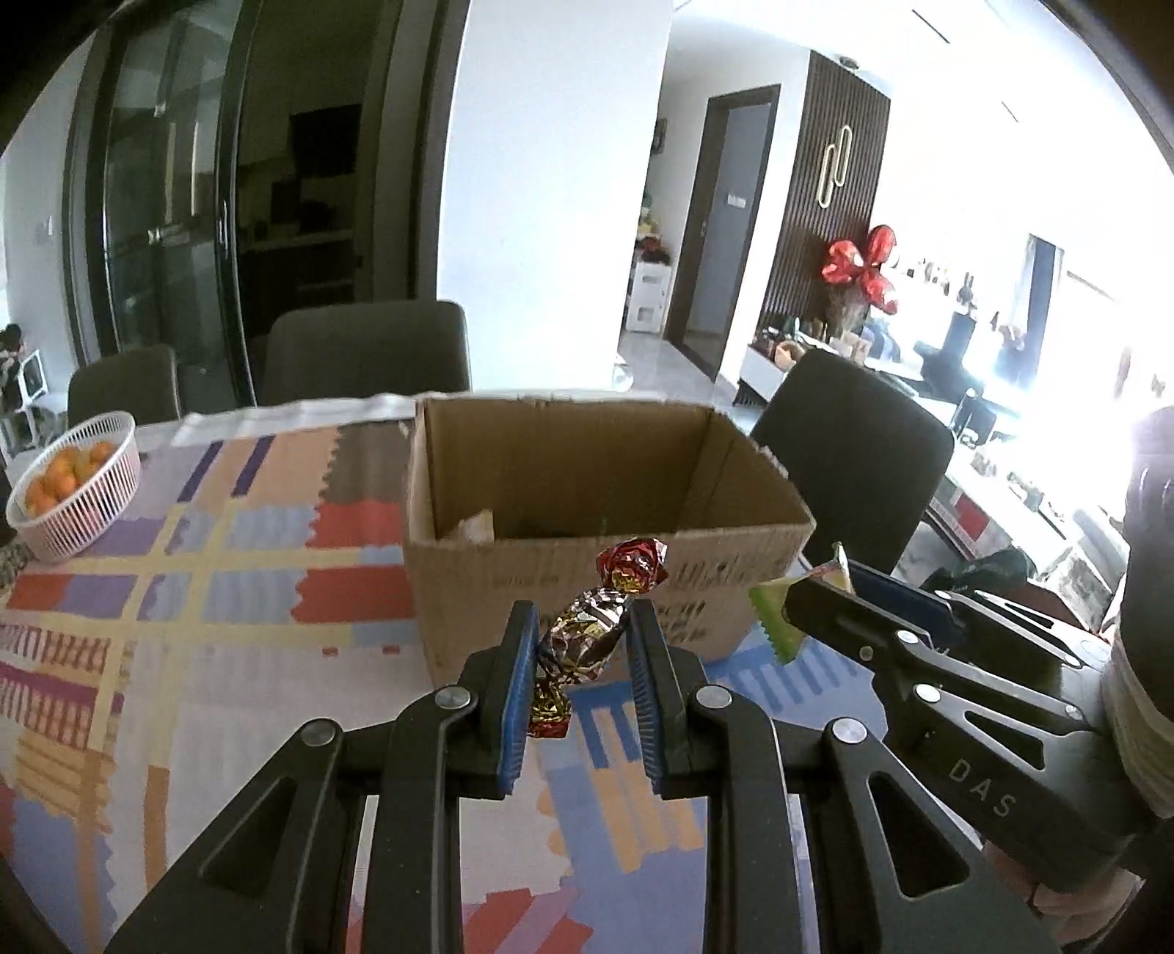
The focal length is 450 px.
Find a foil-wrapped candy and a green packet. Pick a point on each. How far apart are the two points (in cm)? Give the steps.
Foil-wrapped candy: at (585, 634), depth ≈ 10.7 cm
Green packet: at (768, 597), depth ≈ 15.1 cm
Offset across the image ≈ 6.7 cm
Depth offset = 15.1 - 10.7 = 4.4 cm
Distance = sqrt(offset across the image^2 + depth offset^2) = sqrt(6.7^2 + 4.4^2) = 8.0 cm
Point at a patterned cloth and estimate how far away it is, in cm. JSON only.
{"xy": [242, 604], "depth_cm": 30.1}
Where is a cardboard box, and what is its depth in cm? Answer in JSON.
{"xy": [572, 478], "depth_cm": 36.4}
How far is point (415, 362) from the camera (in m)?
0.70
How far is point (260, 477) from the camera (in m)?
0.43
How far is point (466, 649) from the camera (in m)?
0.25
